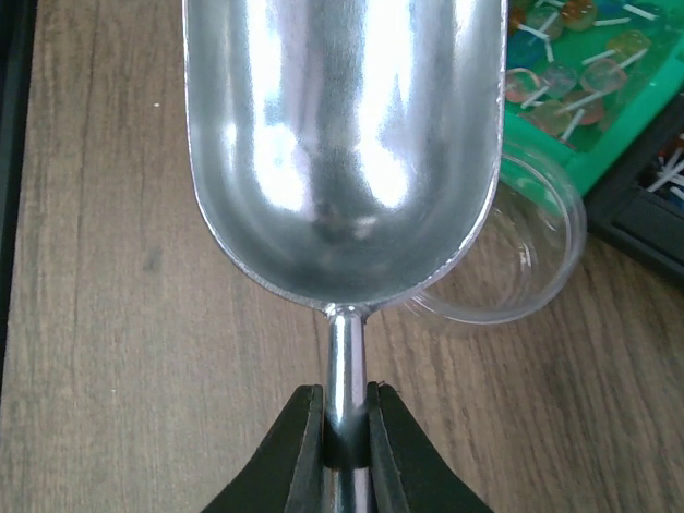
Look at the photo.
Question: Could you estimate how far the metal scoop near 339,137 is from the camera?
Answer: Roughly 100 mm from the viewpoint.

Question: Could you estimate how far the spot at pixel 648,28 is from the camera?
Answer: Roughly 261 mm from the viewpoint.

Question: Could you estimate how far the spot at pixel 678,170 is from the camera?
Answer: Roughly 213 mm from the viewpoint.

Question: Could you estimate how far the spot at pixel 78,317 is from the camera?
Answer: Roughly 239 mm from the viewpoint.

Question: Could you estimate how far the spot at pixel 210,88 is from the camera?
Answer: Roughly 100 mm from the viewpoint.

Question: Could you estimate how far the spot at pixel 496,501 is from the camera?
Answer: Roughly 198 mm from the viewpoint.

